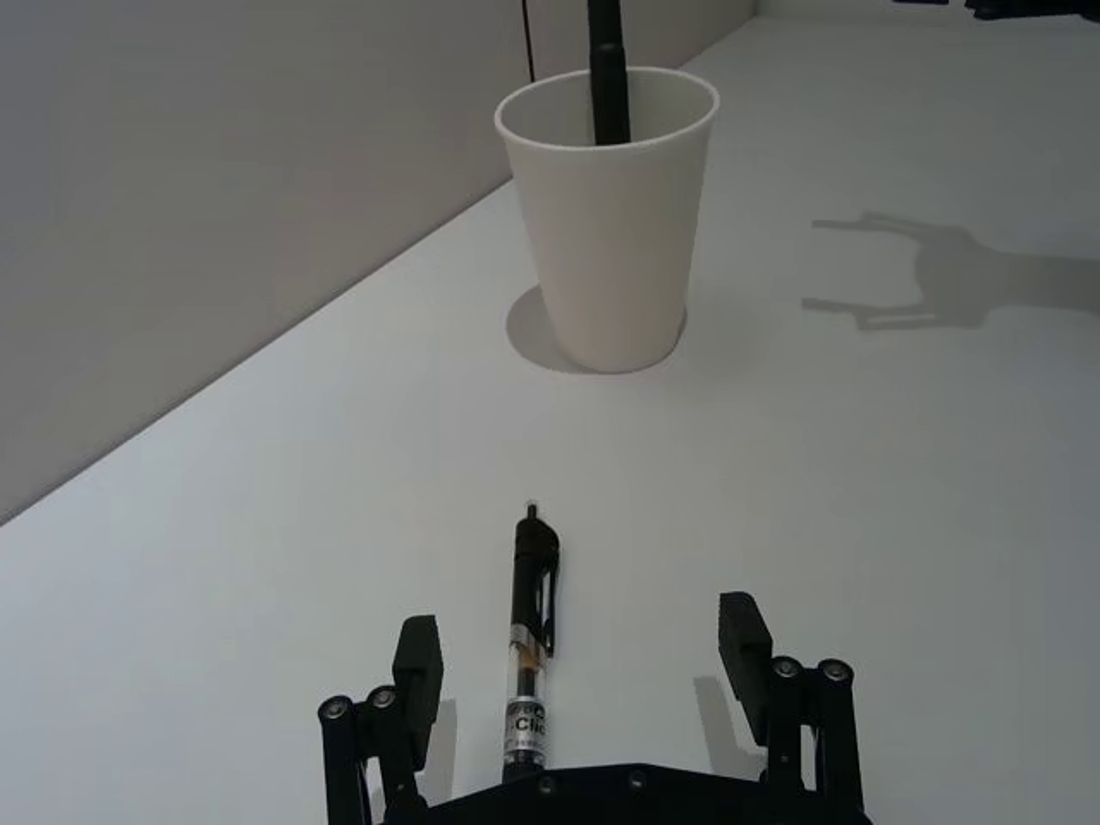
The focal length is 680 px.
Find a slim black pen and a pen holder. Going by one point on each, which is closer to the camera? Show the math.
Slim black pen: at (612, 119), depth ~ 28.0 cm
Pen holder: at (609, 210), depth ~ 25.0 cm
Compare the depths: 25.0 < 28.0
Answer: pen holder
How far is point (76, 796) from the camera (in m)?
0.197
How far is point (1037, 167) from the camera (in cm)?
42.9
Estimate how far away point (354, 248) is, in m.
0.388
